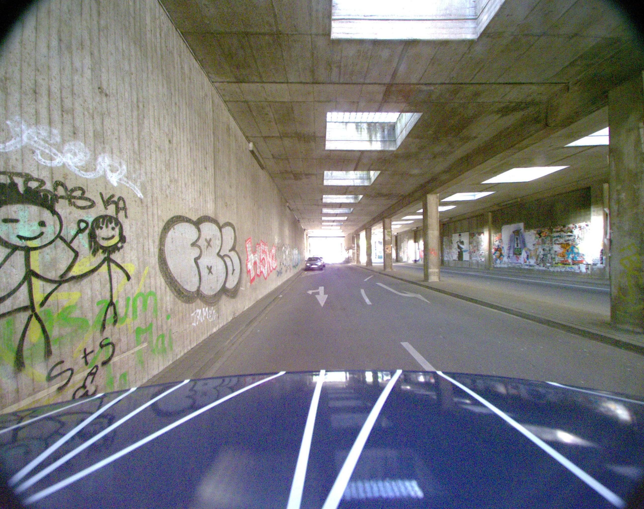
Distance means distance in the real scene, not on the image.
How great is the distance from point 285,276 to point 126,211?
10731 mm

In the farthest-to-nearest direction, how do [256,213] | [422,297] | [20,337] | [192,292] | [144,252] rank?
[422,297]
[256,213]
[192,292]
[144,252]
[20,337]

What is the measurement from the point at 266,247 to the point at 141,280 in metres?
6.32

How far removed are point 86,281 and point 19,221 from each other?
638 millimetres

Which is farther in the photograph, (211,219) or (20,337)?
(211,219)

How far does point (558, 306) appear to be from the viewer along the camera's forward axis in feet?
20.9

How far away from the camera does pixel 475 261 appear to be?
64.8ft

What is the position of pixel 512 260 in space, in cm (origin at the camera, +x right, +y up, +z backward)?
(1321, -22, -1582)

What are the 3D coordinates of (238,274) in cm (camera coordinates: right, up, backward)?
(-219, -46, -586)

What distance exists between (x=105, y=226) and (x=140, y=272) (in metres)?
0.64

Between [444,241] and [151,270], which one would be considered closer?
[151,270]

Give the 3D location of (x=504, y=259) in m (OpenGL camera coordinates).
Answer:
(13.23, -0.16, -16.50)

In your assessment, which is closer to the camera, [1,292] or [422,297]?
[1,292]

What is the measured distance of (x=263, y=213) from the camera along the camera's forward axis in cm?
860

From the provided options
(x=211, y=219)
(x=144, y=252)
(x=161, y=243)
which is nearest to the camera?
(x=144, y=252)

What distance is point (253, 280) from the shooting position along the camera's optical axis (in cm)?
702

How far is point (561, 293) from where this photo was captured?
28.0 feet

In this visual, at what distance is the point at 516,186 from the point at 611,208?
959 cm

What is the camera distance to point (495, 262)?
17407 millimetres

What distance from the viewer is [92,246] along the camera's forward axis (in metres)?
2.11

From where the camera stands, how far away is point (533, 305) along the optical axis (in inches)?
245

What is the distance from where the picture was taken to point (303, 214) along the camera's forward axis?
1863 cm

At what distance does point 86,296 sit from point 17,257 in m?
0.59
